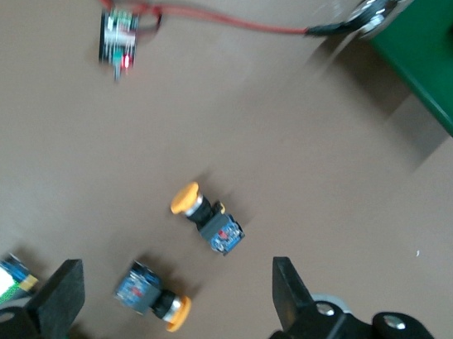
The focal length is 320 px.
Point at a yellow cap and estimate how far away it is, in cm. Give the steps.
Location: (184, 202)
Edges: (172, 212), (198, 186)
Size in pixels = √((198 - 172)² + (212 - 186)²) = 37 px
True size ≈ 3.7 cm
Depth = focal length × true size / size in pixels = 320 × 3.7 / 37 = 32.0 cm
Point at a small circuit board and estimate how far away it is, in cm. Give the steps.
Location: (119, 24)
Edges: (114, 76), (120, 10)
Size in pixels = √((120 - 114)² + (76 - 10)²) = 66 px
True size ≈ 6.6 cm
Depth = focal length × true size / size in pixels = 320 × 6.6 / 66 = 32.0 cm
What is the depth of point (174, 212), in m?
0.33
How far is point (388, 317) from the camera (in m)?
0.10
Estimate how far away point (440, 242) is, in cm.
39.3
